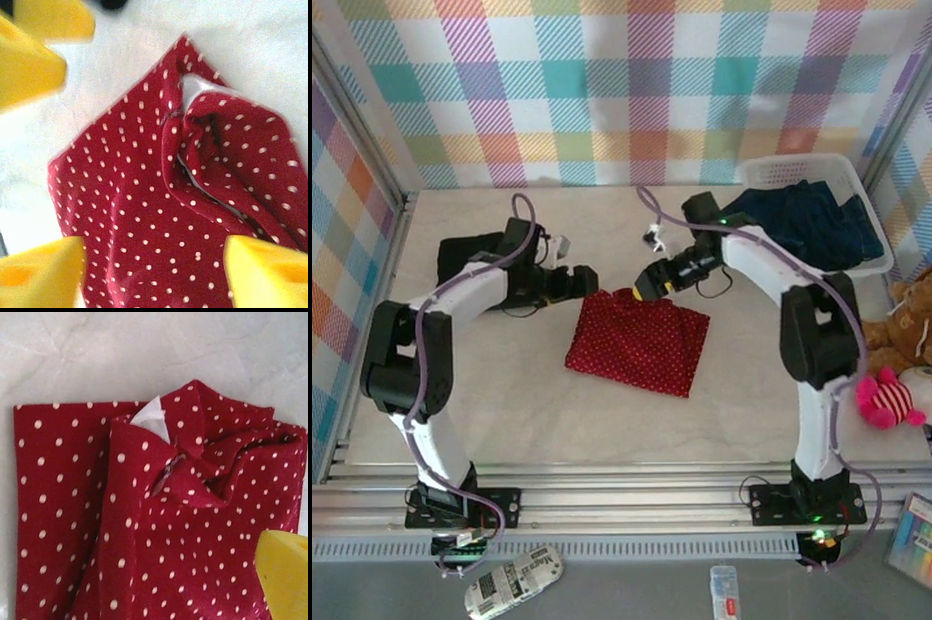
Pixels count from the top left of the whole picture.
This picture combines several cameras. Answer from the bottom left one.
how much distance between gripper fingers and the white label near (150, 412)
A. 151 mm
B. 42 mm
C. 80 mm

C

